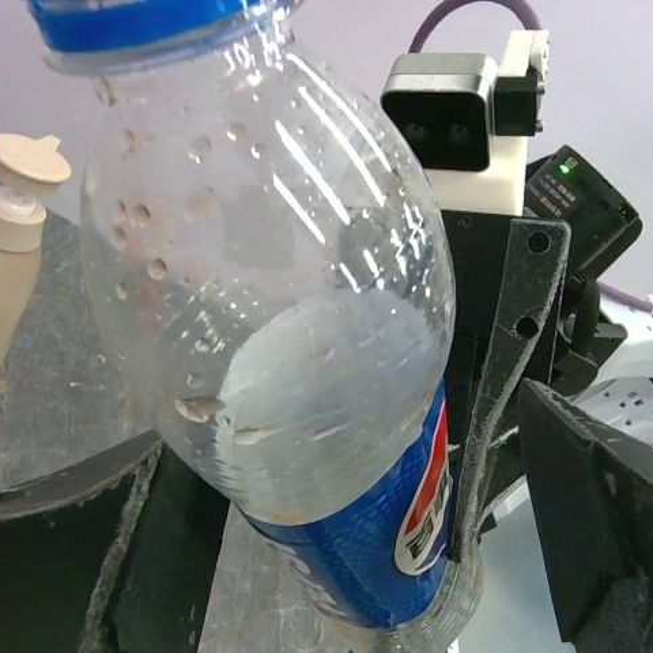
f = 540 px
If a robot sorting these two by position mixed up its rule and ordered them right-to-left instead of left-to-right, which comes first, the bottle near (265, 250) or the cap near (75, 26)? -> the bottle
When handing tools across in bottom-to-top image order, which of the cap near (75, 26) or the bottle near (265, 250) passes over last? -> the cap
If the screen darkens row by row starting at the top, which of the bottle near (265, 250) or the cap near (75, 26) goes dark first? -> the cap
In an upside-down mirrored copy of this picture, flipped only top to bottom, which half holds the cap near (75, 26): right or left? -> left
